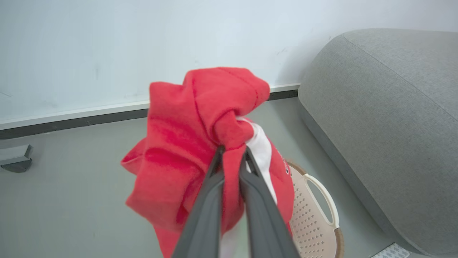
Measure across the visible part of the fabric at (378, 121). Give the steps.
Real size: about 50.0 cm
Opposite edges: (378, 29), (378, 223)
Size in the image = 223 - 29 = 194 px
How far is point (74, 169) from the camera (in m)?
0.495
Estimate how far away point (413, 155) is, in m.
0.318
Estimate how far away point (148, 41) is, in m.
0.463
